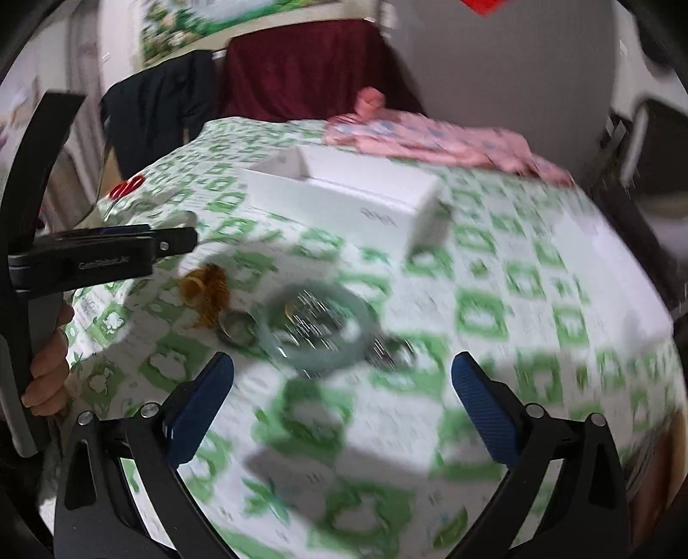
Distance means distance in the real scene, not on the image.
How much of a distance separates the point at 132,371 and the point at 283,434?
11.7 cm

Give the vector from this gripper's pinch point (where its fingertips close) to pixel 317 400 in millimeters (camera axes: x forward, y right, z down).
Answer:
(5, -15, 28)

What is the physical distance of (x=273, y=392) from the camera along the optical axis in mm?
136

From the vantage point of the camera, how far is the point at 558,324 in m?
0.16

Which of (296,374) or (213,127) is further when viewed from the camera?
(213,127)

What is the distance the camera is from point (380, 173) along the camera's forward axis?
0.27 metres

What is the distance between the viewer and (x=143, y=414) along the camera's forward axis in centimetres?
5.8

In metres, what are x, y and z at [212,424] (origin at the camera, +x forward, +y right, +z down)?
(0.118, -0.071, 0.079)

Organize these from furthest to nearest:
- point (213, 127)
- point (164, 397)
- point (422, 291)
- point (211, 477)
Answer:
point (213, 127)
point (422, 291)
point (164, 397)
point (211, 477)

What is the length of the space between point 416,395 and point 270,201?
0.22m

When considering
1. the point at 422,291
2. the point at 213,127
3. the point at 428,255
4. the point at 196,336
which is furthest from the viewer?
the point at 213,127

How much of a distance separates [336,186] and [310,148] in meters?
0.06

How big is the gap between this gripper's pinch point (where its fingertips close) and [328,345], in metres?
0.03

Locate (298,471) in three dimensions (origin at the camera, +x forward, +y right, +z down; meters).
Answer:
(0.105, -0.021, 0.094)

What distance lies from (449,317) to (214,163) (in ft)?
1.45

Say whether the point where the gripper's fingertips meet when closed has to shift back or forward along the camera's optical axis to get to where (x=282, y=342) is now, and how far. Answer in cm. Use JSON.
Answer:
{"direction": "forward", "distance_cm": 2.7}

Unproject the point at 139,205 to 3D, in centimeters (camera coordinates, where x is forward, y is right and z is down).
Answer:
(30.0, -30.3, -11.4)

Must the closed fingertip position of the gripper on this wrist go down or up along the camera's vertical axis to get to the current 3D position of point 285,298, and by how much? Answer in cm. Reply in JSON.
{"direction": "up", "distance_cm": 2.5}

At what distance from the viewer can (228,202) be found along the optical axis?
286 mm

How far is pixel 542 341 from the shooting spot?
15.3cm

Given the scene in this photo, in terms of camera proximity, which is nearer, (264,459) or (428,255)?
(264,459)

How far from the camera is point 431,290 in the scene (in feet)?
0.62

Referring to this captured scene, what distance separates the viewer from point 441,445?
0.11 meters

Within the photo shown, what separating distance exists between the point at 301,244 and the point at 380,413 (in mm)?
155

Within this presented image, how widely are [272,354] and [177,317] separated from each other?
86 mm

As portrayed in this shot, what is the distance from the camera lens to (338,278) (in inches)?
7.87

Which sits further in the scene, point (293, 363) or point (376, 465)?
point (293, 363)
